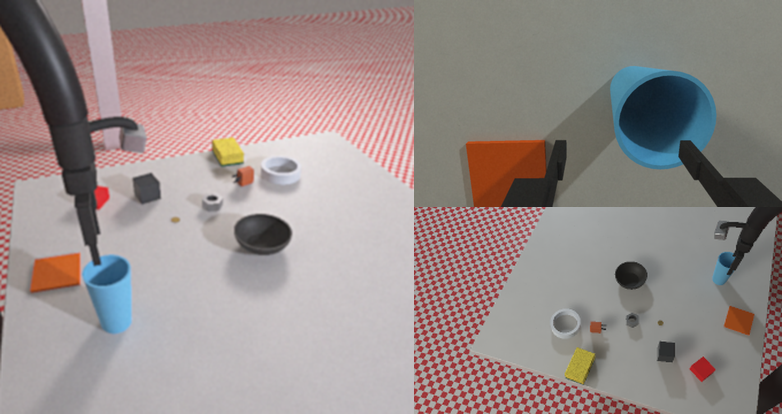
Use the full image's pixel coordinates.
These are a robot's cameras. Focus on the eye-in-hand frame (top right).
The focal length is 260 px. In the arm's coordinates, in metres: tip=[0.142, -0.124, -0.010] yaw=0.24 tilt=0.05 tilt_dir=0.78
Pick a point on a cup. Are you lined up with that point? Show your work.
Cup: at (660, 114)
Where the gripper would land: (618, 137)
Offset right in the picture: about 0.048 m
Offset up in the picture: about -0.006 m (as if seen from straight overhead; perspective puts the point's pixel above the landing spot)
Picture right, in the arm's axes = (cos(yaw), sin(yaw)) = (cos(0.24), sin(0.24)) = (0.971, 0.238)
Picture up, in the arm's axes = (-sin(yaw), cos(yaw)) = (-0.238, 0.971)
Move = offset right * picture right + offset up * picture up = 0.048 * (0.971, 0.238) + (-0.006) * (-0.238, 0.971) = (0.048, 0.006) m
Target = tip + move = (0.142, -0.124) + (0.048, 0.006) = (0.190, -0.118) m
Distance to move = sqrt(0.048^2 + 0.006^2) = 0.048 m
Lined up (within 0.02 m)? 0.048 >= 0.02, so no
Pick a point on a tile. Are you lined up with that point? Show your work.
Tile: at (502, 167)
Where the gripper would land: (618, 137)
Offset right in the picture: about -0.105 m
Offset up in the picture: about -0.073 m
Picture right, in the arm's axes = (cos(yaw), sin(yaw)) = (cos(0.24), sin(0.24)) = (0.971, 0.238)
Picture up, in the arm's axes = (-sin(yaw), cos(yaw)) = (-0.238, 0.971)
Move = offset right * picture right + offset up * picture up = -0.105 * (0.971, 0.238) + (-0.073) * (-0.238, 0.971) = (-0.085, -0.096) m
Target = tip + move = (0.142, -0.124) + (-0.085, -0.096) = (0.057, -0.220) m
Distance to move = sqrt((-0.085)^2 + (-0.096)^2) = 0.128 m
Lined up (within 0.02 m)? 0.128 >= 0.02, so no
